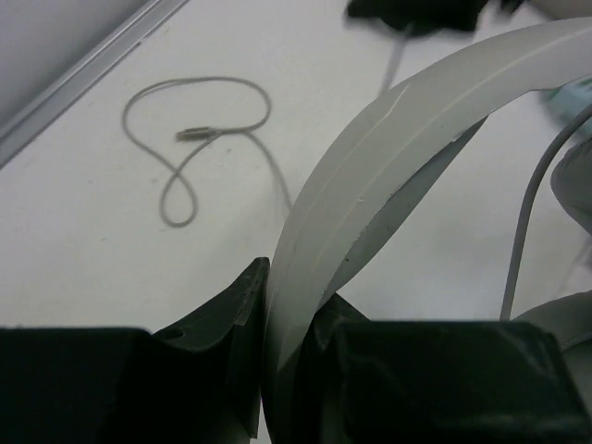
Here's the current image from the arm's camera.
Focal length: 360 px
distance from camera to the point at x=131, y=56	521 mm
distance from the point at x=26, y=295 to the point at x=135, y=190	182 mm
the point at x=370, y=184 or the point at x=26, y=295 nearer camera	the point at x=370, y=184
